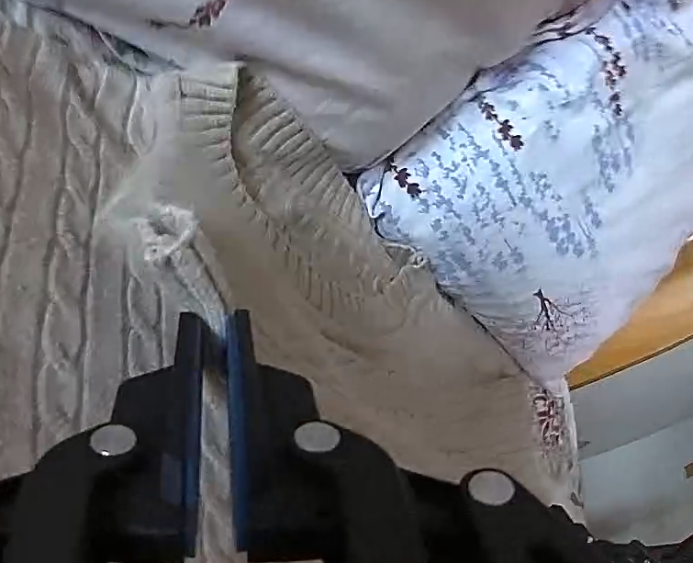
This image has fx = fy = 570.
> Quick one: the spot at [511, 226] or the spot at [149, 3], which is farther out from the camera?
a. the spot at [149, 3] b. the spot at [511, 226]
b
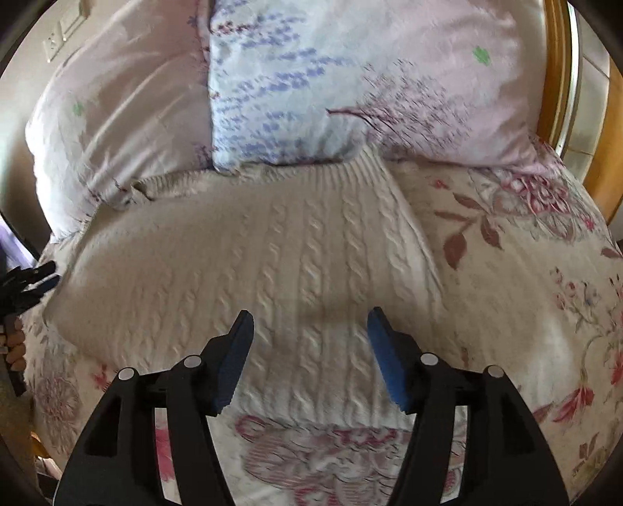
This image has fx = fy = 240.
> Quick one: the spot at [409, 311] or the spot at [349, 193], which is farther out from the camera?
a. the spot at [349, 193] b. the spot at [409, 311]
a
